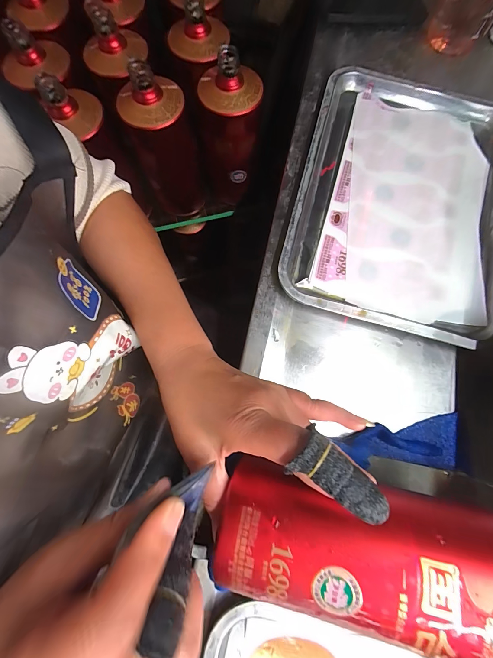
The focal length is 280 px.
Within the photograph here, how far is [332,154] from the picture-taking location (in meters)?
0.356

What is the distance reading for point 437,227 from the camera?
0.340 m

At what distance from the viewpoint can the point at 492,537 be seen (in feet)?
0.557

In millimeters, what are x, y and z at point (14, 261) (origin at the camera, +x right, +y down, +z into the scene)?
(-124, -37, 157)

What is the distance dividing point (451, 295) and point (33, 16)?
25.77 inches

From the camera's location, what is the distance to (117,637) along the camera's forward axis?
110 millimetres

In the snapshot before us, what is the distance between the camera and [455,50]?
400mm

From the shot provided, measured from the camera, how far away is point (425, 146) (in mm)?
367

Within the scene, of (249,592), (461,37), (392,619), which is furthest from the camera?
(461,37)

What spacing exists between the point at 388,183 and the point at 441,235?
3.73 inches

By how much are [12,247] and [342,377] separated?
0.956 ft

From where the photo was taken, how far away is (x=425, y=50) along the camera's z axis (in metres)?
0.420

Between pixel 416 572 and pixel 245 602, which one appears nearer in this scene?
pixel 416 572

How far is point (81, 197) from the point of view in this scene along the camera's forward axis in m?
0.247

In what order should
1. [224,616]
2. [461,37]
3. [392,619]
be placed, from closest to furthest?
[392,619], [224,616], [461,37]

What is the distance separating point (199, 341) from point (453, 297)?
0.296 metres

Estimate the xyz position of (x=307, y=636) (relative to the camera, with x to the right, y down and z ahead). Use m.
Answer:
(0.052, 0.257, 0.245)

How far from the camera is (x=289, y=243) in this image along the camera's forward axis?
0.317m

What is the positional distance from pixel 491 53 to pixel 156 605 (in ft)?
2.514

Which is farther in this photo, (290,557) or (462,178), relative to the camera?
(462,178)

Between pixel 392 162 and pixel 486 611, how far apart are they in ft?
1.433

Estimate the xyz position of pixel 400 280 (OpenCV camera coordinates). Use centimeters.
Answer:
(18.4, -5.9, 32.7)

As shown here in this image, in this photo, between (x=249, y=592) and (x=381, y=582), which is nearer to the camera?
(x=381, y=582)
